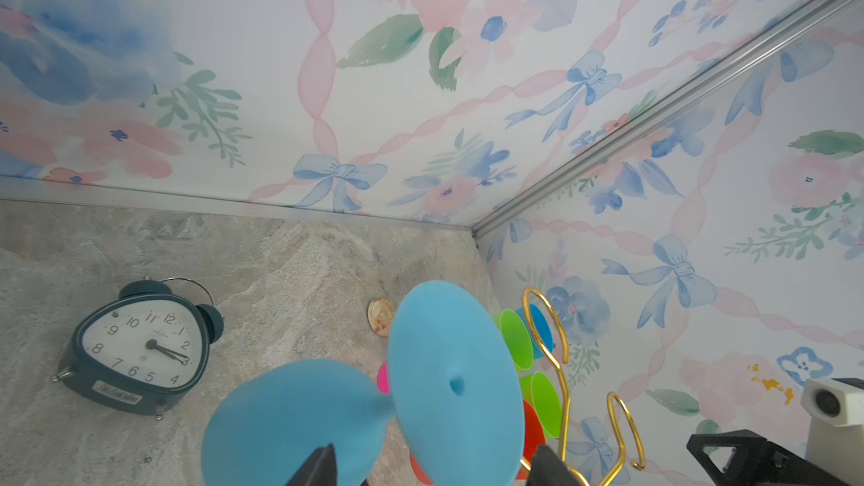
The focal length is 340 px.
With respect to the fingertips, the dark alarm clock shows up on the left side of the frame.
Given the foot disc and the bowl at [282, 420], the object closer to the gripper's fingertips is the foot disc.
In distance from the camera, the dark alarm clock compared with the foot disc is farther.
